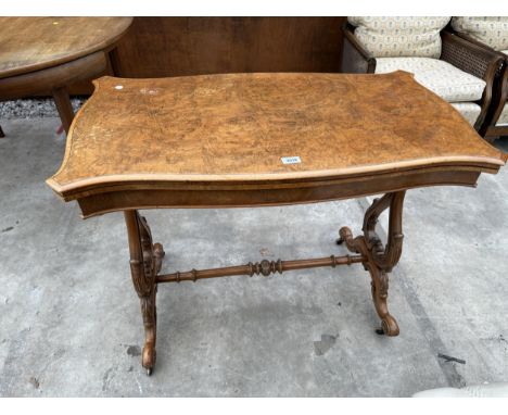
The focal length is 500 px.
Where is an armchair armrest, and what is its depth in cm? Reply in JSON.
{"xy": [473, 66], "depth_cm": 225.6}
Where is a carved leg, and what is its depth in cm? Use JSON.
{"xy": [145, 278], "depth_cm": 146.9}
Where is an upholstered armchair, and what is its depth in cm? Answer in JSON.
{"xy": [424, 59], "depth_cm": 239.2}
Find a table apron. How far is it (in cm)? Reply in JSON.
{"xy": [266, 196], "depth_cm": 119.5}
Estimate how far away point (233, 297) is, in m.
1.67
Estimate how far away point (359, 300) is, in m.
1.67
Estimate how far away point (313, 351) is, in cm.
152.6
